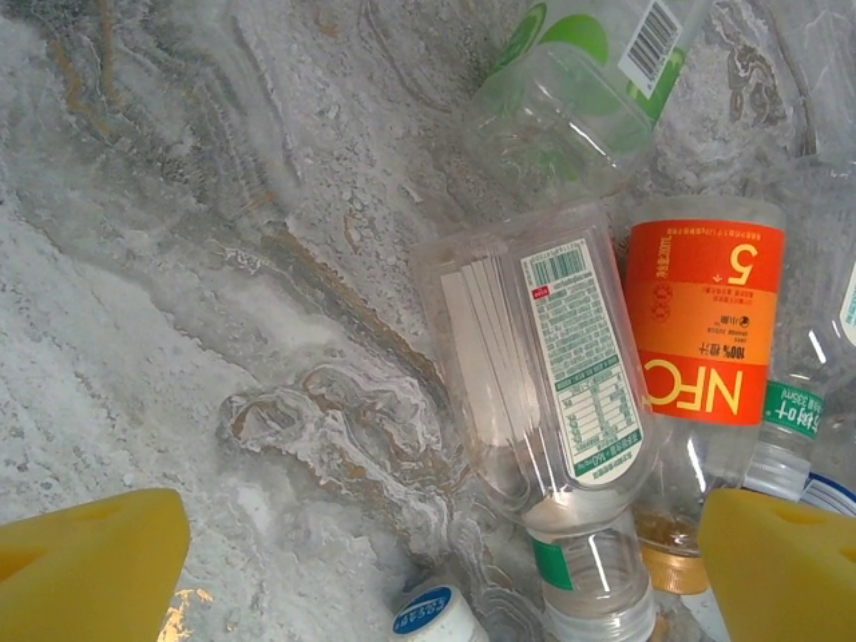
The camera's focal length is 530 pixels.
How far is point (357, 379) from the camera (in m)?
0.19
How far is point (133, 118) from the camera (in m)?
0.16
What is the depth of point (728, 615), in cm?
8.5
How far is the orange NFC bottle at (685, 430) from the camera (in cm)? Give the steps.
True span ≈ 15.7 cm
Opposite edges: (667, 590), (712, 197)
Span in the image = √((712 − 667)² + (590 − 197)²) = 396 px
Distance = focal length × true span ÷ span in the image = 530 × 15.7 ÷ 396 = 21.0 cm
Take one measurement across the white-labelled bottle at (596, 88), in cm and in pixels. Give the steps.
True span ≈ 6.4 cm
Opposite edges: (509, 39), (656, 123)
Span in the image = √((656 − 509)² + (123 − 39)²) = 169 px
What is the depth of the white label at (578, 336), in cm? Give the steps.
True span ≈ 7.6 cm
Opposite edges: (558, 247), (611, 480)
Span in the image = √((611 − 558)² + (480 − 247)²) = 239 px
Distance = focal length × true span ÷ span in the image = 530 × 7.6 ÷ 239 = 16.9 cm
